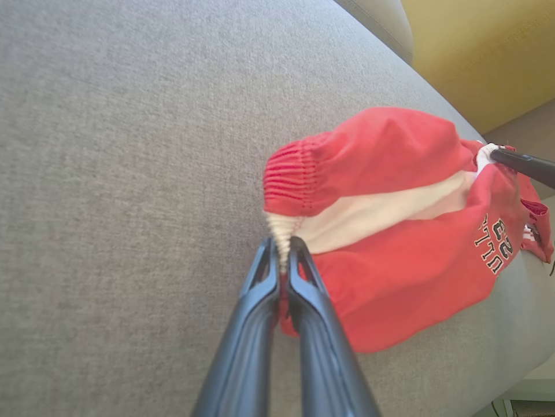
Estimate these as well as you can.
Can you tell if the point at (48, 398) is closer to the camera than the point at (447, 220)? True or false? Answer: True.
Is the point at (170, 106) at less than 5.7 centimetres from the camera? True or false? Answer: False.
The point at (244, 220): how much farther than the point at (72, 336)? (in cm) Answer: Around 5.1 centimetres.
